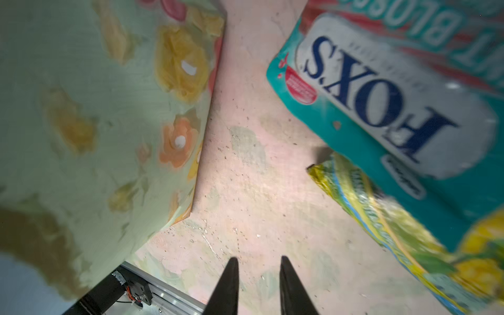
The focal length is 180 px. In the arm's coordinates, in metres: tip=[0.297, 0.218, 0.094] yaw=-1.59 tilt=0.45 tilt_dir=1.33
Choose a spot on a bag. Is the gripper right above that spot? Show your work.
Bag: pixel (95, 109)
Where the gripper would land: (292, 192)
Gap right in the image ≈ -0.075 m
Gap up in the image ≈ 0.074 m
Image right, in the arm's axes = (cos(yaw), sin(yaw)) = (cos(-1.59), sin(-1.59)) = (-0.019, -1.000)
Image up, in the arm's axes = (-sin(yaw), cos(yaw)) = (1.000, -0.019)
Move = gap right × image right + gap up × image up = -0.075 × (-0.019, -1.000) + 0.074 × (1.000, -0.019) = (0.075, 0.074) m
New position = tip + move = (0.297, 0.218) + (0.075, 0.074) = (0.372, 0.292) m
Length of the move = √(0.075² + 0.074²) = 0.105 m
Lined up (within 0.02 m)? 0.105 ≥ 0.02, so no
